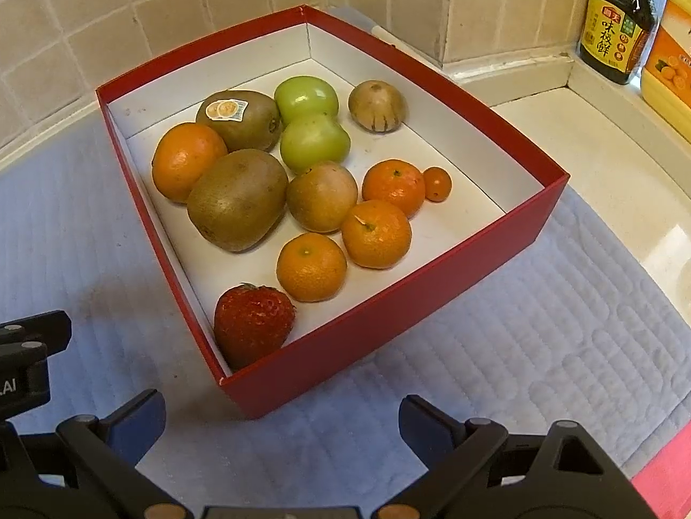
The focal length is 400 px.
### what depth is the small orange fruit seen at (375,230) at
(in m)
It's about 0.217 m away.

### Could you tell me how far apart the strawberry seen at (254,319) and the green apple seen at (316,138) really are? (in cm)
Roughly 13.2 cm.

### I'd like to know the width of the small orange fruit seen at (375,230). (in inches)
Close to 1.6 in.

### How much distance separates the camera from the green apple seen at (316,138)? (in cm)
Approximately 24.9 cm.

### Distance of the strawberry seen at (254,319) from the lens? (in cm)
I'd say 19.8 cm.

